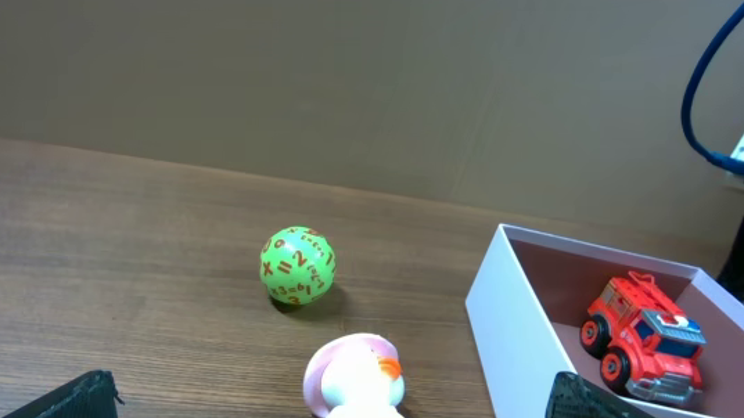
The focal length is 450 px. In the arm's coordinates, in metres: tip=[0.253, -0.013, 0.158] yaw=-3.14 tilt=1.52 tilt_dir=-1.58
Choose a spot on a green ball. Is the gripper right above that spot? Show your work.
Green ball: at (297, 266)
Spot straight below the gripper: below the image
Offset right in the image ≈ -0.008 m
Offset up in the image ≈ 0.229 m
Image right, in the arm's axes = (cos(yaw), sin(yaw)) = (cos(-3.14), sin(-3.14)) = (-1.000, -0.002)
Image up, in the arm's axes = (-sin(yaw), cos(yaw)) = (0.002, -1.000)
Move = offset right × image right + offset up × image up = -0.008 × (-1.000, -0.002) + 0.229 × (0.002, -1.000) = (0.008, -0.229) m
Goal = tip + move = (0.253, -0.013) + (0.008, -0.229) = (0.261, -0.242) m
Length of the move = √(0.008² + (-0.229)²) = 0.229 m
Lined up (within 0.02 m)? 0.229 ≥ 0.02, so no
